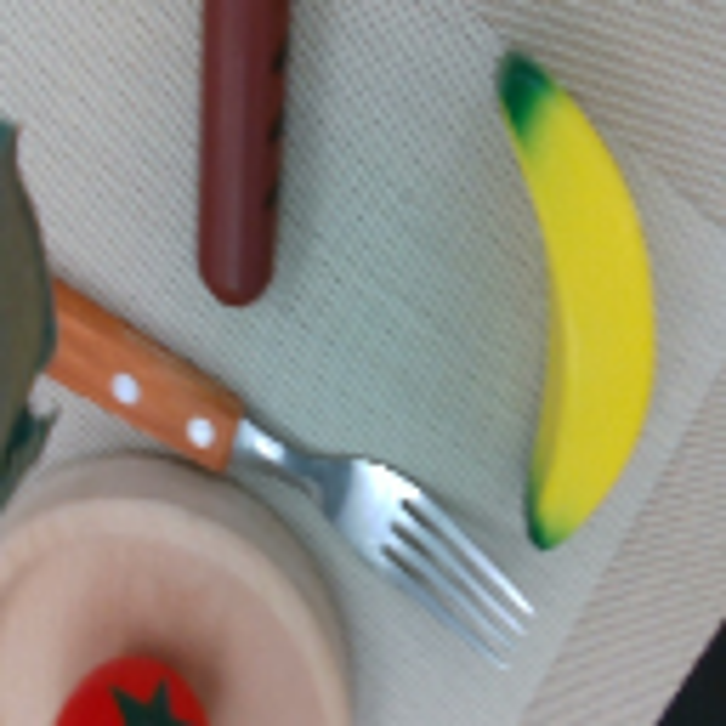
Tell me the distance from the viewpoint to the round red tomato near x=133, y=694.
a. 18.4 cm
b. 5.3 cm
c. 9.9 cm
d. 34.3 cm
a
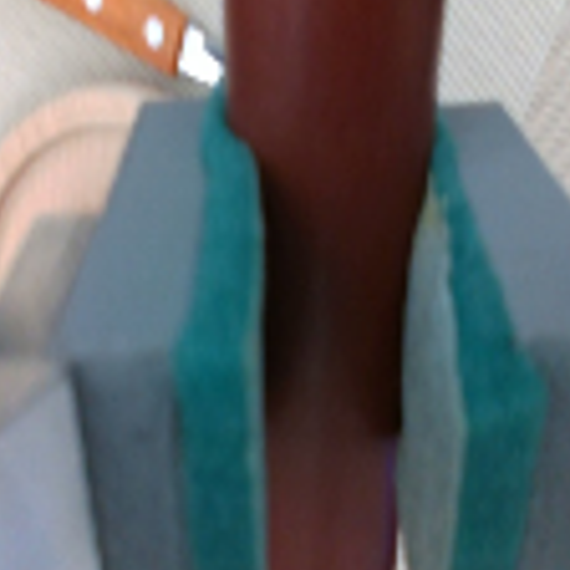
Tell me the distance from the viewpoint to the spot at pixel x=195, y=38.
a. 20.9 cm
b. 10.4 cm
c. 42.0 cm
a
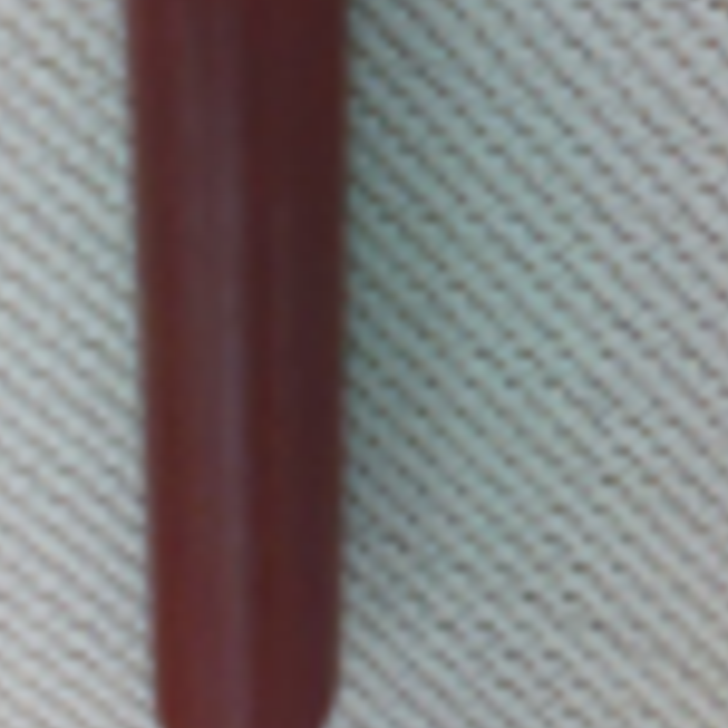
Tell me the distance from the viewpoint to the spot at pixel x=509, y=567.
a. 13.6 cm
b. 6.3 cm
a
